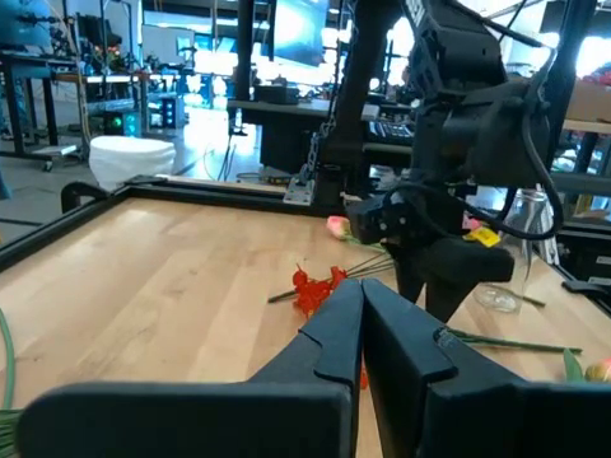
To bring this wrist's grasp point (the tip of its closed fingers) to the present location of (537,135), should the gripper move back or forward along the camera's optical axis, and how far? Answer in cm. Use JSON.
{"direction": "forward", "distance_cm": 18.8}

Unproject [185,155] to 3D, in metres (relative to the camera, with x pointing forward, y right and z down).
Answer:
(3.914, -1.120, -0.684)

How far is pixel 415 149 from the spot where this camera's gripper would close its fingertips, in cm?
30.1

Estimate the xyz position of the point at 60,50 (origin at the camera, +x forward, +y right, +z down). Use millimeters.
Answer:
(3711, -2154, -1575)

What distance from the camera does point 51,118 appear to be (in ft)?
12.888

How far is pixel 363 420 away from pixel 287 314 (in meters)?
0.157

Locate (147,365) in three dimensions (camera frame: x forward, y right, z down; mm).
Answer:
(351, -133, 116)

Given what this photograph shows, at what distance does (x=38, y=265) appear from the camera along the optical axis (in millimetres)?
499

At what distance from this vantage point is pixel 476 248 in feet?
1.042

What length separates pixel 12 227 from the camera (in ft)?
8.802

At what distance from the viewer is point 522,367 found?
1.269 feet

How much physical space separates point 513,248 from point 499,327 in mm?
107

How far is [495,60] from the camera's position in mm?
352

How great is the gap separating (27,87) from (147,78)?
1.100m

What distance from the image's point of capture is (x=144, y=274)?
1.644ft

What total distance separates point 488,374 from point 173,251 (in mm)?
552

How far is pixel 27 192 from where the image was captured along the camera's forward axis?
3.236 metres

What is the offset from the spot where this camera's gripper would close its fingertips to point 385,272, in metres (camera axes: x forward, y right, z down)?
(0.448, 0.094, 0.039)

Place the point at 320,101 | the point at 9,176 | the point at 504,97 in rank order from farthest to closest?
1. the point at 9,176
2. the point at 320,101
3. the point at 504,97

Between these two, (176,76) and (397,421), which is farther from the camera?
(176,76)

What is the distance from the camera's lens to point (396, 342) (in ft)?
0.241

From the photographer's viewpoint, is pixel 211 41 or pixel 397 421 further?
pixel 211 41

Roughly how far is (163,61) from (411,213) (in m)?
4.898

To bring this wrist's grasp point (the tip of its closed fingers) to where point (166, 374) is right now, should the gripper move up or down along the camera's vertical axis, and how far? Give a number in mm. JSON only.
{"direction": "down", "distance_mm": 100}

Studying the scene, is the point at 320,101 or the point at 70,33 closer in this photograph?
the point at 320,101

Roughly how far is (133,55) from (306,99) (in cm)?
355.6

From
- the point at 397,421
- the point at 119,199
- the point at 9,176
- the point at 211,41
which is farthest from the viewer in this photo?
the point at 211,41
